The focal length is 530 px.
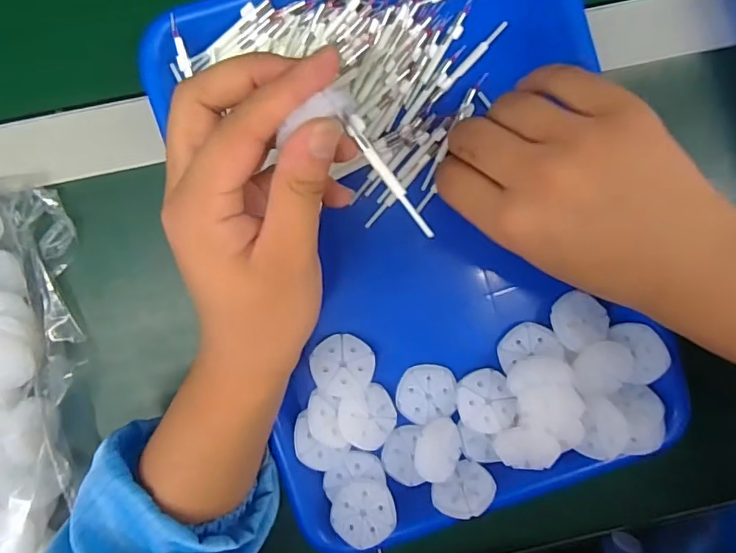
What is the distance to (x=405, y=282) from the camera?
1.104ft

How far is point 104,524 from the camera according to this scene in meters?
0.253

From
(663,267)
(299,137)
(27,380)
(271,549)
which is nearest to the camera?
(299,137)

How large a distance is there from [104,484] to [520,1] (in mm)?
351

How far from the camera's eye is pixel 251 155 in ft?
0.698

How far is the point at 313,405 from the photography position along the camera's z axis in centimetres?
31.4

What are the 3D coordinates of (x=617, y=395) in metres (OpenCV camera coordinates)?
(0.156, 0.074, 0.332)

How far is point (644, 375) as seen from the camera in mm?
323

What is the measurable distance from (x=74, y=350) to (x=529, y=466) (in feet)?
0.945

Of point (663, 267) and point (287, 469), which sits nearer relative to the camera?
point (663, 267)

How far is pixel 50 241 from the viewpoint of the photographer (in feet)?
1.036

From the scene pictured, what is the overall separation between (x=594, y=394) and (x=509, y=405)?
0.050 m

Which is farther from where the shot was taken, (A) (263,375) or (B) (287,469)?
(B) (287,469)

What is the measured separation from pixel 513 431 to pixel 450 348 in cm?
6.2

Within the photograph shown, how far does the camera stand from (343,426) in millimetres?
315

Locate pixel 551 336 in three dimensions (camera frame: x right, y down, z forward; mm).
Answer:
(113, 37, 326)

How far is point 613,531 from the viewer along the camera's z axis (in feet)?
1.173

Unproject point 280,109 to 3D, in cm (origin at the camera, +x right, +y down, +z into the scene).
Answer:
(-3.5, -6.6, 21.0)

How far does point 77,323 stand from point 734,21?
17.66 inches

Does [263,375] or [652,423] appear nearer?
[263,375]

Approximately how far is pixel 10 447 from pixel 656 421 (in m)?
0.376

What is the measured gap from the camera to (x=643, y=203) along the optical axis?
8.98 inches

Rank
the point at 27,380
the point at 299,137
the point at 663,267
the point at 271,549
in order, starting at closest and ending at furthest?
the point at 299,137 < the point at 663,267 < the point at 27,380 < the point at 271,549
